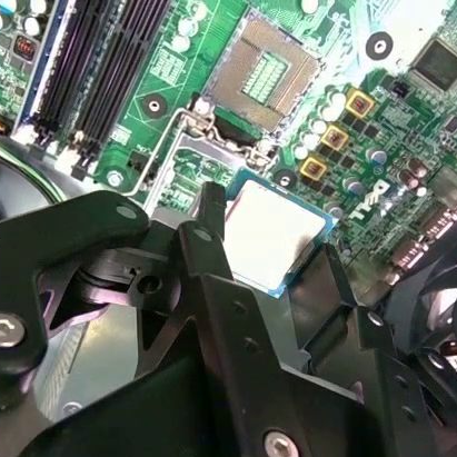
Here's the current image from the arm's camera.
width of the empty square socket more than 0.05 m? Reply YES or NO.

NO

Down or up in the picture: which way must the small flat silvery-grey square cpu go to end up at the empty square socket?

up

